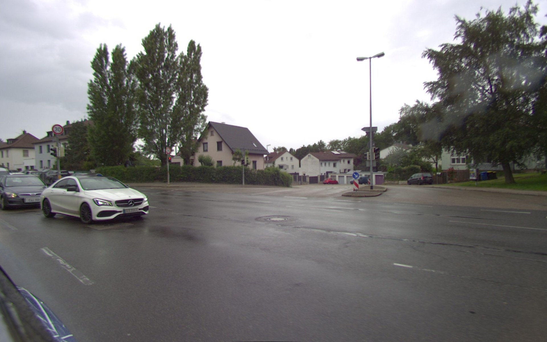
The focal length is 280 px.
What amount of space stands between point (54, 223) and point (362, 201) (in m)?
12.6

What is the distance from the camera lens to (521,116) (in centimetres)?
2483

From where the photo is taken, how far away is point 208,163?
105 ft

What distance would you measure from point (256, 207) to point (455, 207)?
8202 millimetres

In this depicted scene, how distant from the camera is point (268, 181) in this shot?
3565 centimetres

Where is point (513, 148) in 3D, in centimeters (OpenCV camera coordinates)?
(2020, -169, 2348)

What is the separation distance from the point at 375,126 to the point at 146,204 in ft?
61.5

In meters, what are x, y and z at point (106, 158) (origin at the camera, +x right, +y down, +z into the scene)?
(-19.30, -1.33, 33.66)

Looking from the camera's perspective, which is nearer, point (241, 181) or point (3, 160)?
point (241, 181)

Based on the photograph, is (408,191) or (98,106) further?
(98,106)

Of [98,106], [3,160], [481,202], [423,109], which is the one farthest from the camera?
[3,160]

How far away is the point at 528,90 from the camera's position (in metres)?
25.1

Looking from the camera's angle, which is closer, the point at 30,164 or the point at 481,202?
the point at 481,202

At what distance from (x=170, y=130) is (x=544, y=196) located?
30.4m

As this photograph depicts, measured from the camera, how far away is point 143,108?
31854mm

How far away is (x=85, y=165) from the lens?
34707 millimetres

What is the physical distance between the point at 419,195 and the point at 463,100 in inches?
537

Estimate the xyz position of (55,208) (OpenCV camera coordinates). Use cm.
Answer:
(-705, 124, 940)

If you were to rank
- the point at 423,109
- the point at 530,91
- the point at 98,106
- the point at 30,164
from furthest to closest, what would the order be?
the point at 30,164
the point at 98,106
the point at 423,109
the point at 530,91

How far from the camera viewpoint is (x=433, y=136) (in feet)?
96.8

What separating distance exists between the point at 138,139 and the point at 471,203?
3570 centimetres

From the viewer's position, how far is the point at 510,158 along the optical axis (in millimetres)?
23694

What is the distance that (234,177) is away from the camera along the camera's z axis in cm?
3218
